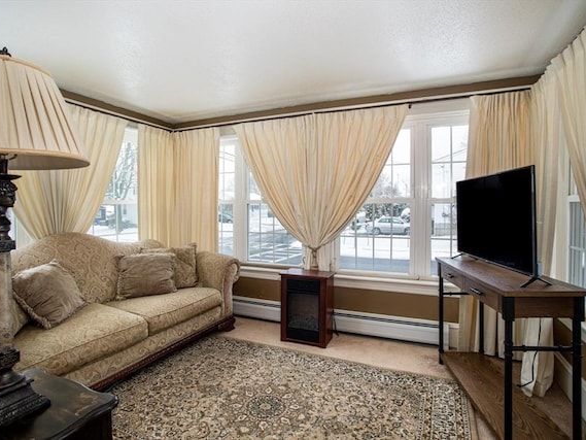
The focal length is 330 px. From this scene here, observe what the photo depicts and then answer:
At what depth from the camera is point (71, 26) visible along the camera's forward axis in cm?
213

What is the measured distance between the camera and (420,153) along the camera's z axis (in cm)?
327

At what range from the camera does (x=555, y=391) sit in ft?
7.59

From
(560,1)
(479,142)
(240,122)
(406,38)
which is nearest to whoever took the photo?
(560,1)

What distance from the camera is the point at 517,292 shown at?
1.67 meters

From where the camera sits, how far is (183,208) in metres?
4.27

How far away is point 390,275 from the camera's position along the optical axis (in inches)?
134

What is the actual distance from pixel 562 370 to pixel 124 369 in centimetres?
314

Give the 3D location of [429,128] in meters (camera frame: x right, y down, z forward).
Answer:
(1.35, -0.90, 3.25)

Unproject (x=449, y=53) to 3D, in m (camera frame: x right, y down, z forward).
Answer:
(1.16, -1.24, 2.45)

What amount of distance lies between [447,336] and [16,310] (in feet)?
11.1

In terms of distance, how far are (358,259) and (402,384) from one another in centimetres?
137

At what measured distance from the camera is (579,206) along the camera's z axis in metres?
2.29

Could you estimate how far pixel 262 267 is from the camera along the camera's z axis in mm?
4025

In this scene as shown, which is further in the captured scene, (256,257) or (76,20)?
(256,257)

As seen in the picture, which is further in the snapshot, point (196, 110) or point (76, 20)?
point (196, 110)

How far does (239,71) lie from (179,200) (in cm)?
205

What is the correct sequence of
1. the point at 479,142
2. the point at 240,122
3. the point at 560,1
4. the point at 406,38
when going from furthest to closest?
the point at 240,122, the point at 479,142, the point at 406,38, the point at 560,1

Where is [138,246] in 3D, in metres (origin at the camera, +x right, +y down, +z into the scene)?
(-1.63, 0.28, 3.54)

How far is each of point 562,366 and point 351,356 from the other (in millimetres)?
1537

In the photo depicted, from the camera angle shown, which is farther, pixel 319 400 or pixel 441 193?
pixel 441 193

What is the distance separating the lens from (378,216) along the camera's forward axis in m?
3.48

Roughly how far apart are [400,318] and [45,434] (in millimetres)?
2908
